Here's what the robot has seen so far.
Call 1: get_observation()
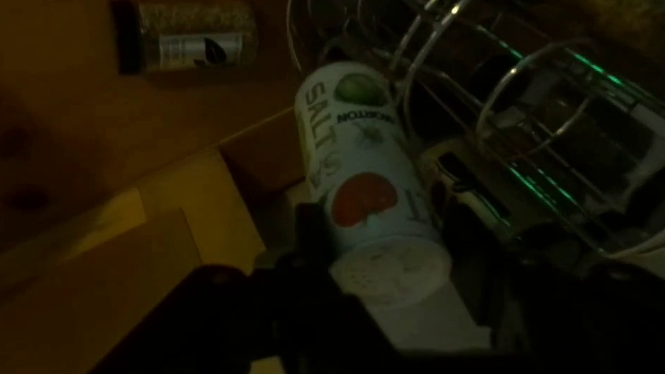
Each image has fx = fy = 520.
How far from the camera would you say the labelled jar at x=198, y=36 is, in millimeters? 312
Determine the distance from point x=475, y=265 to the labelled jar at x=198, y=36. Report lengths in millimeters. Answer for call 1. 236
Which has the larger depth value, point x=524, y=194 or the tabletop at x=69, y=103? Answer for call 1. tabletop at x=69, y=103
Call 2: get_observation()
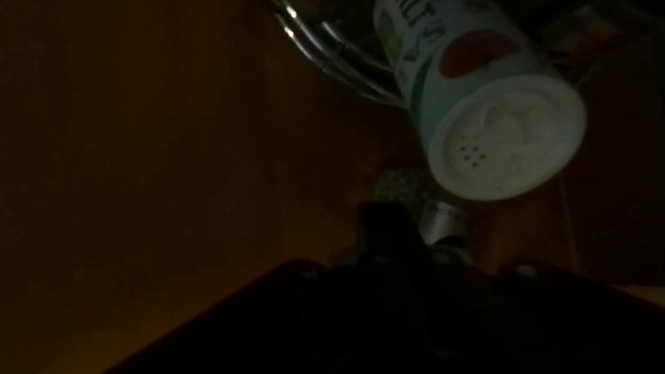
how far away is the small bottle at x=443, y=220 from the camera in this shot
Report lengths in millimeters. 196
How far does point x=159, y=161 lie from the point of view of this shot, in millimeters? 197
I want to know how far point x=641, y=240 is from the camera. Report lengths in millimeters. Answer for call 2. 297
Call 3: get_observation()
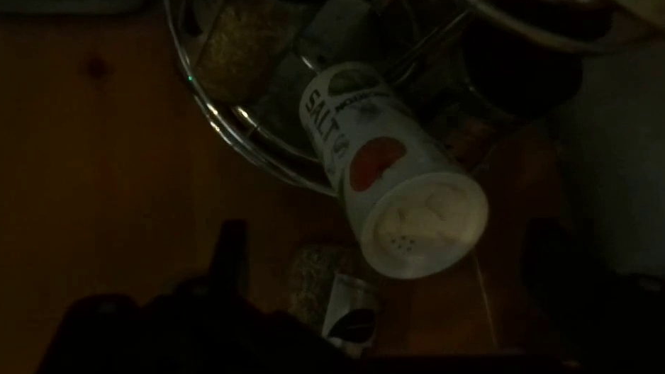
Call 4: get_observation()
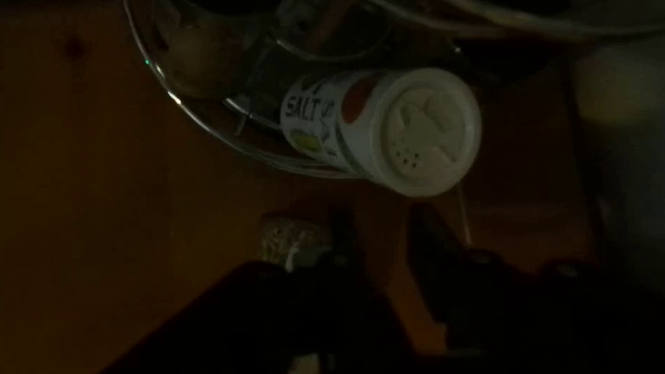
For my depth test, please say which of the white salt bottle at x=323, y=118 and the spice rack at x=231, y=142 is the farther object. spice rack
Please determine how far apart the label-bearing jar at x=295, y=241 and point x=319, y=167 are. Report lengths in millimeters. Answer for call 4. 36
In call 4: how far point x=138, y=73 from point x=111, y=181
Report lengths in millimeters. 54
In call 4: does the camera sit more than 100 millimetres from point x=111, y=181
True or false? True.
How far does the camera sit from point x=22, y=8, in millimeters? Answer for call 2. 183
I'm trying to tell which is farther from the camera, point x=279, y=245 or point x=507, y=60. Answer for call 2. point x=279, y=245
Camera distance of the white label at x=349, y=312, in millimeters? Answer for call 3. 199
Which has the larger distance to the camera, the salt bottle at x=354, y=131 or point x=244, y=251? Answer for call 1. point x=244, y=251
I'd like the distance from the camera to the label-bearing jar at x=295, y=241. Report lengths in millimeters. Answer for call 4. 213
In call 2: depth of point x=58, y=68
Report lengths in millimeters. 186
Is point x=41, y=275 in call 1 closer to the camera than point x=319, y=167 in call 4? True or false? False.
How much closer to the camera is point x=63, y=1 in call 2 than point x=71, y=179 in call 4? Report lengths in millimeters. 32
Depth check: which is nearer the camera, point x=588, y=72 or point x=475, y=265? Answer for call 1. point x=475, y=265
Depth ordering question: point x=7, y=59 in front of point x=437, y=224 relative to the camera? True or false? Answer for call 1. False.
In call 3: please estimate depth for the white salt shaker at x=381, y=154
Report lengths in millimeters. 167
